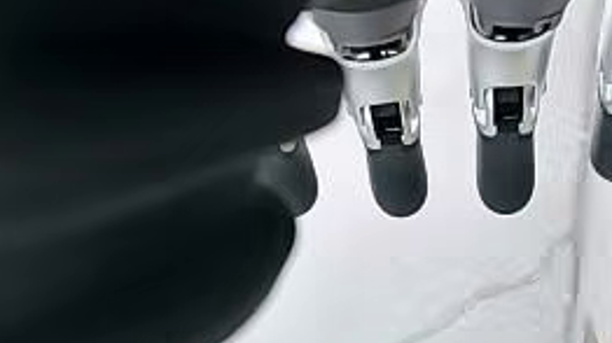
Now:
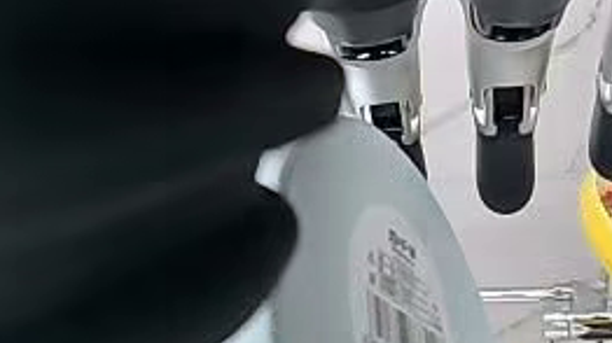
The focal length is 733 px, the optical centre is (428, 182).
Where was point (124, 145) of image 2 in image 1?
on the gripper
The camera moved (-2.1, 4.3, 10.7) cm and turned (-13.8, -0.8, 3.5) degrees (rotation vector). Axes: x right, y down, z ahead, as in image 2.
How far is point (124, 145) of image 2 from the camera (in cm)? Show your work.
Match in image 1: it moves with the camera, so can't triangulate
Depth: about 5.3 cm
